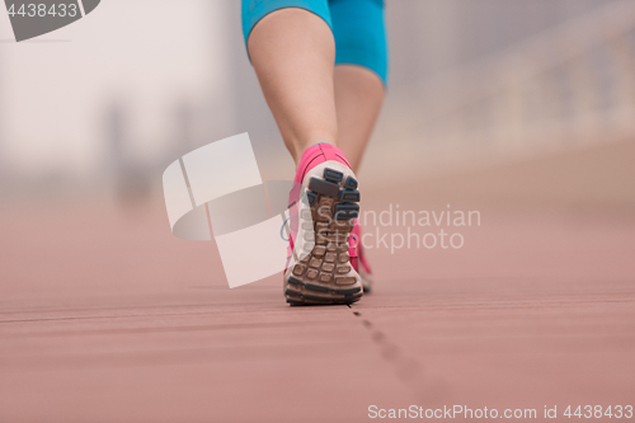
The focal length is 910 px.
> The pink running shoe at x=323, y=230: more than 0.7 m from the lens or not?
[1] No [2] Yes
2
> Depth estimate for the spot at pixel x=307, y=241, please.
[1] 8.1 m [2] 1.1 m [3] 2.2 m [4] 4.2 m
2
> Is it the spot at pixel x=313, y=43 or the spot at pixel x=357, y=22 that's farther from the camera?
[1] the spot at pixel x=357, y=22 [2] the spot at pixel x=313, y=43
1
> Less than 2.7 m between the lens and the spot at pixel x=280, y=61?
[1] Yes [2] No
1
